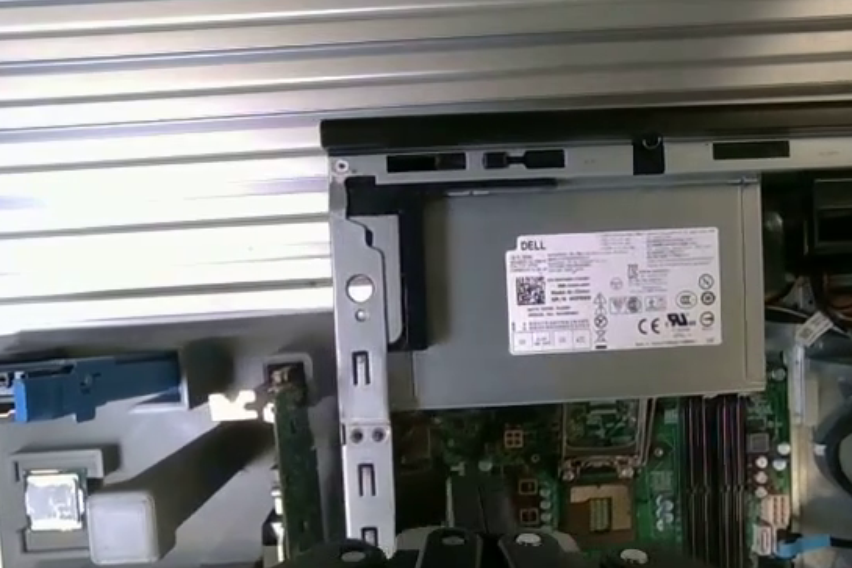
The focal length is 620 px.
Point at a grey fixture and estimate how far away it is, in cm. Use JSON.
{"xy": [200, 446], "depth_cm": 31.9}
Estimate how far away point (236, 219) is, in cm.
37.5
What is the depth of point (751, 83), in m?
0.37
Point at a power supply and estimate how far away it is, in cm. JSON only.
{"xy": [615, 291], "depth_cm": 22.3}
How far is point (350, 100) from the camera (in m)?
0.37
